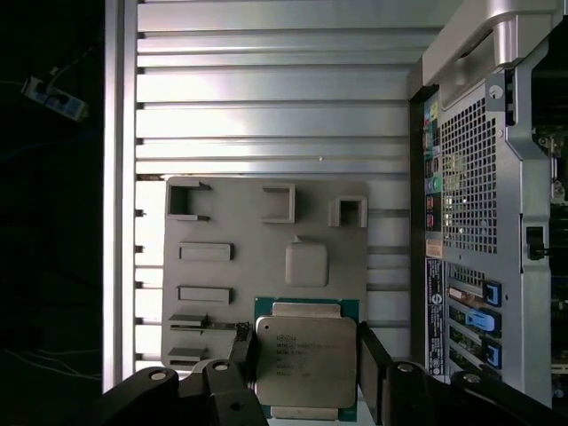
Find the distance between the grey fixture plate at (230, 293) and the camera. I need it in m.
Roughly 0.369 metres.
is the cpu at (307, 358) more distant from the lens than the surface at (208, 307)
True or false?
False.
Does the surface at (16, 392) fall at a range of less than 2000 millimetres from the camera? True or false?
True.
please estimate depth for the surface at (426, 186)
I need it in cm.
Roughly 35.4 centimetres.
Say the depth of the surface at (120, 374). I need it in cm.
Roughly 38.8 centimetres.
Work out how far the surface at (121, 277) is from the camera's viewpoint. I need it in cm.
Roughly 38.9 centimetres.
